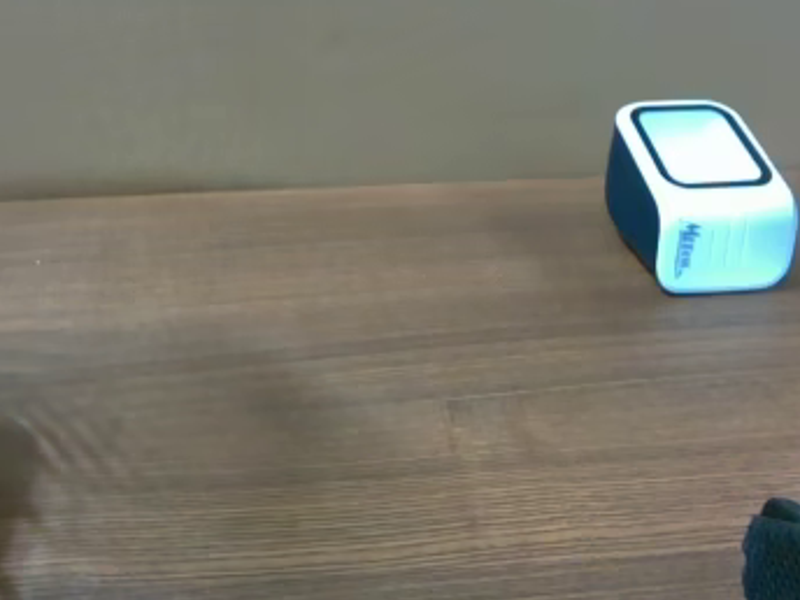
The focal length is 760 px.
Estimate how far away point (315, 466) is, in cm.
34.8
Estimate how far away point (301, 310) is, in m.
0.47
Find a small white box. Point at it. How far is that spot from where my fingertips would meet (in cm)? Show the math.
Where the fingertips would meet: pixel (355, 546), depth ~ 9.5 cm
Small white box: pixel (701, 205), depth ~ 44.9 cm
Forward = object depth - fingertip depth = 44.9 - 9.5 = 35.4 cm
Right of the fingertips ~ 20.2 cm
Down from the fingertips ~ -7.7 cm
Total distance = sqrt(forward**2 + right**2 + down**2) = sqrt(35.4**2 + 20.2**2 + (-7.7)**2) = 41.5 cm
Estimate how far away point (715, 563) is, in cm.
29.7
